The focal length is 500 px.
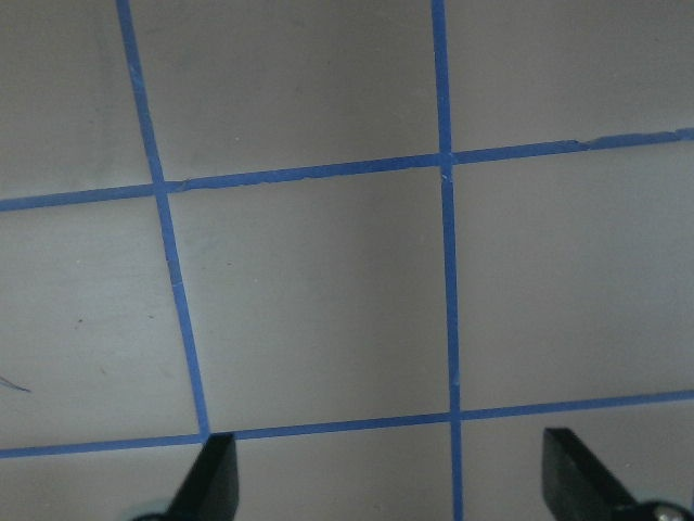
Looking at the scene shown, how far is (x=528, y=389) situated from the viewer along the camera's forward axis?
47.2 centimetres

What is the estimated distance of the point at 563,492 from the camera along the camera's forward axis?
0.429ft

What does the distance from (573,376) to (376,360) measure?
0.606ft

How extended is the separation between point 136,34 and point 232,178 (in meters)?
0.130

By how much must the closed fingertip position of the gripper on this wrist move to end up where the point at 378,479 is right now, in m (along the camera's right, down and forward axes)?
(0.015, 0.161, 0.339)

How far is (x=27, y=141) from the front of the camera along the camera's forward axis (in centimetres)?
40.8

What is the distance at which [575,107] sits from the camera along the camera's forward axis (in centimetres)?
40.5

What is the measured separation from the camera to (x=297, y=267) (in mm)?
439

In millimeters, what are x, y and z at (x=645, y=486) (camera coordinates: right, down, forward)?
(295, 232, 503)

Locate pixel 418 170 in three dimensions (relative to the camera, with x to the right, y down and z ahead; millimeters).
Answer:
(54, -72, 417)

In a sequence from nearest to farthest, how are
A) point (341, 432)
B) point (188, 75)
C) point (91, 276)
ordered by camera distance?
point (188, 75) < point (91, 276) < point (341, 432)

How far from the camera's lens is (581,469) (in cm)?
12.1

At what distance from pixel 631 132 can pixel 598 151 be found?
30 millimetres

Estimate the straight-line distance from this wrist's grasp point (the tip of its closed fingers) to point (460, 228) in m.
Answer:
0.295

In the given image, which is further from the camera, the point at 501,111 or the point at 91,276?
the point at 91,276

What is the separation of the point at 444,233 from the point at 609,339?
0.186 metres

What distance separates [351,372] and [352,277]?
0.307ft

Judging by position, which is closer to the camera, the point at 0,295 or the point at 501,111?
the point at 501,111

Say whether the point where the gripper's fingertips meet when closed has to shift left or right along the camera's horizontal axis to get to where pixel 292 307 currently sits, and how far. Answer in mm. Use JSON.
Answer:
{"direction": "left", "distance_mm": 66}

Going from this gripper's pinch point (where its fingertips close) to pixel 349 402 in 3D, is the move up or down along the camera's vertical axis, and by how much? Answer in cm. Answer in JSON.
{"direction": "down", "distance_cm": 7.7}

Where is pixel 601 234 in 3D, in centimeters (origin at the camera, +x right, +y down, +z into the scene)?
(21.4, -1.9, 43.3)

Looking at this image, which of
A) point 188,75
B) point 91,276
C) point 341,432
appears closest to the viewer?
point 188,75

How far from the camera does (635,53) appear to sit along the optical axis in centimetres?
39.4

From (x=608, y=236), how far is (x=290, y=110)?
291 mm

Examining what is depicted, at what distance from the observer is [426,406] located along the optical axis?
477 mm

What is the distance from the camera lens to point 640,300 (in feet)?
1.473
